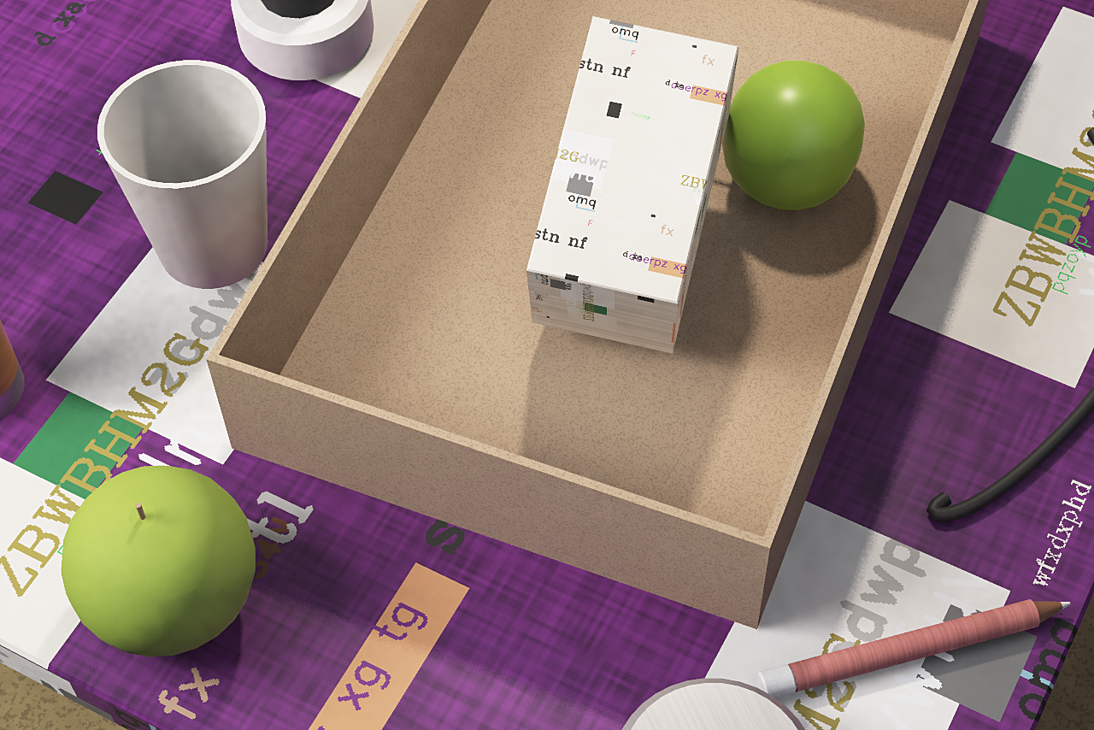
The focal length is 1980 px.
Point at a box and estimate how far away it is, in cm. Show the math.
Pixel: (631, 184)
Endpoints: (594, 335), (665, 32)
Apparent span = sqrt((665 - 594)^2 + (335 - 32)^2) = 311 px
Physical span ≈ 14.4 cm
Distance = focal length * physical span / apparent span = 1980 * 14.4 / 311 = 91.7 cm
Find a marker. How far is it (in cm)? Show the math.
Pixel: (906, 647)
Endpoints: (759, 686), (1069, 603)
Apparent span = sqrt((1069 - 759)^2 + (686 - 603)^2) = 321 px
Physical span ≈ 14.4 cm
Distance = focal length * physical span / apparent span = 1980 * 14.4 / 321 = 88.8 cm
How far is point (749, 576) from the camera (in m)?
0.839
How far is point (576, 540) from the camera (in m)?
0.873
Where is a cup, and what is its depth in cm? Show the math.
Pixel: (188, 144)
Endpoints: (131, 207), (265, 136)
Apparent span = sqrt((265 - 131)^2 + (207 - 136)^2) = 152 px
Physical span ≈ 7.2 cm
Distance = focal length * physical span / apparent span = 1980 * 7.2 / 152 = 93.8 cm
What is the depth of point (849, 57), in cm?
105.8
